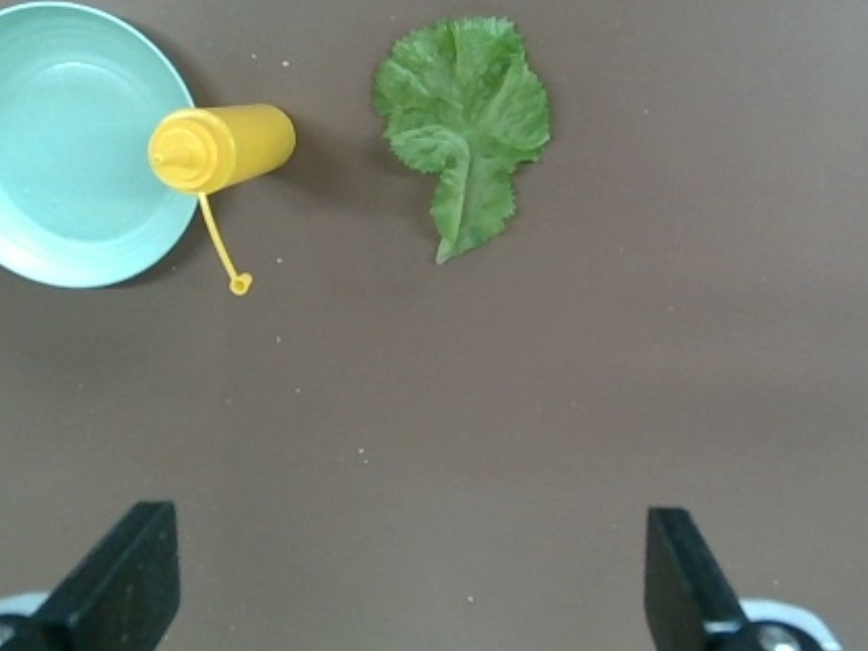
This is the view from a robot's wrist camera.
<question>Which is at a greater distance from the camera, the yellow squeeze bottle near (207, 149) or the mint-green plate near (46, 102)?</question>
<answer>The mint-green plate</answer>
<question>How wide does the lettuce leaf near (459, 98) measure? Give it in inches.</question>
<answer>4.2 inches</answer>
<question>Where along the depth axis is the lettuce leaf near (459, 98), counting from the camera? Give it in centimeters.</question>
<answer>55.1 centimeters</answer>
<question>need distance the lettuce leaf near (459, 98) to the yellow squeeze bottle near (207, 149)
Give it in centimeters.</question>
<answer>19.2 centimeters</answer>
